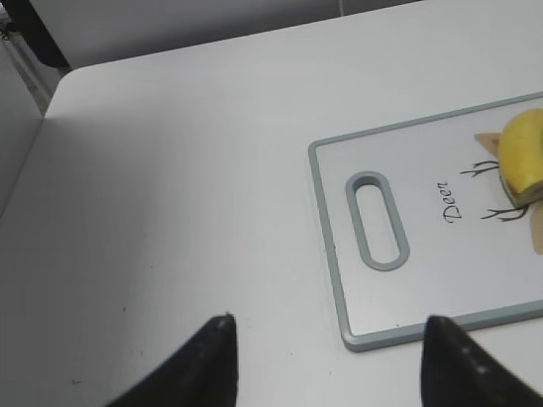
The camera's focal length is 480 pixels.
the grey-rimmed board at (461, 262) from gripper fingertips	27.0 cm
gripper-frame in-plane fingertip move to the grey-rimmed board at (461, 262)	right by 10.3 cm / down by 8.5 cm
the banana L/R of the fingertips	right
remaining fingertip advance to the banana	26.6 cm
